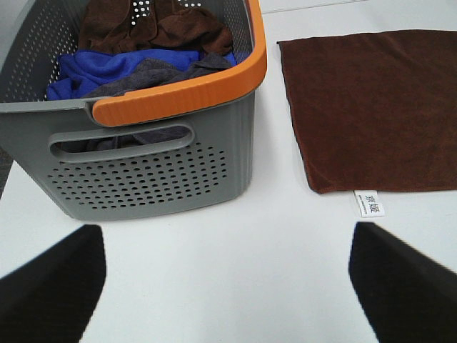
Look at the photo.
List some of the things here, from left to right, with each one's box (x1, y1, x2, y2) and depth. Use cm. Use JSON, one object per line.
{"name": "gray plastic laundry basket", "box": [0, 0, 254, 221], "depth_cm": 35.2}
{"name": "blue cloth", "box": [46, 49, 199, 100], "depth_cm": 46.4}
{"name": "brown towel", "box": [79, 0, 232, 55], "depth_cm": 53.8}
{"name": "dark gray cloth", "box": [84, 53, 231, 98], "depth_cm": 45.1}
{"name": "blue cloth", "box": [224, 52, 237, 66], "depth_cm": 52.5}
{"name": "brown towel", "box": [278, 30, 457, 193], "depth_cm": 50.3}

